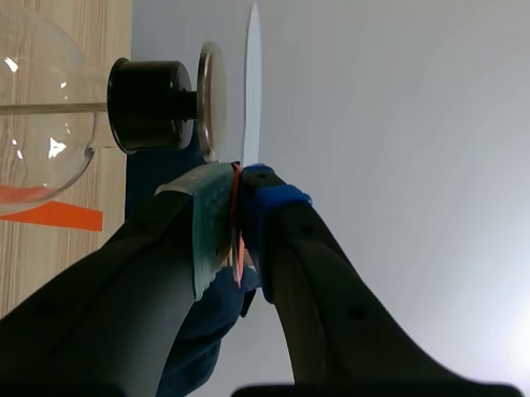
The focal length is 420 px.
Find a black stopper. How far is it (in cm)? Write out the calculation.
Location: (152, 99)
Opposite edges: (152, 61), (152, 148)
Size in pixels = 148 - 61 = 87 px
Physical size ≈ 3.4 cm
Depth = focal length · physical size / size in pixels = 420 · 3.4 / 87 = 16.4 cm
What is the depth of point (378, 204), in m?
1.156
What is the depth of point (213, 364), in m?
0.641
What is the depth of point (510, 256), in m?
1.263
